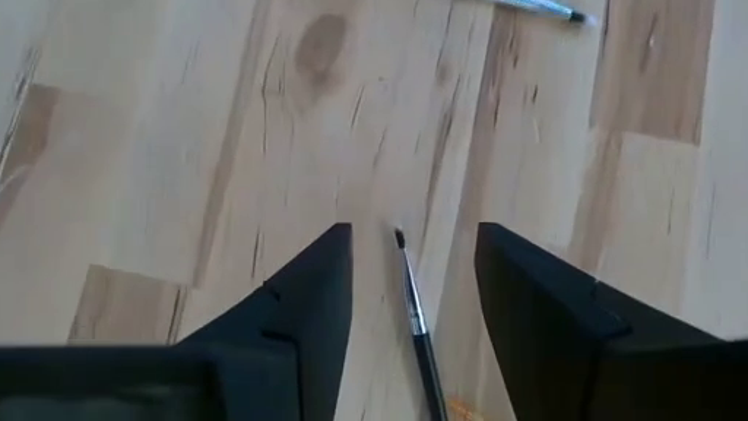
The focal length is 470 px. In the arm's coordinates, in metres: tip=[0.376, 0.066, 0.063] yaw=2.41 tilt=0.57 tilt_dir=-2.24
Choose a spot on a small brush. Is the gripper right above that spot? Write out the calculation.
Small brush: pixel (414, 312)
Going straight down, the gripper lands at: (411, 245)
Gap right in the image ≈ 0.001 m
Gap up in the image ≈ -0.025 m
Image right, in the arm's axes = (cos(yaw), sin(yaw)) = (cos(2.41), sin(2.41)) = (-0.744, 0.668)
Image up, in the arm's axes = (-sin(yaw), cos(yaw)) = (-0.668, -0.744)
Move = gap right × image right + gap up × image up = 0.001 × (-0.744, 0.668) + (-0.025) × (-0.668, -0.744) = (0.016, 0.019) m
Target = tip + move = (0.376, 0.066) + (0.016, 0.019) = (0.392, 0.085) m
Length of the move = √(0.016² + 0.019²) = 0.025 m
Lined up (within 0.02 m)? 0.025 ≥ 0.02, so no
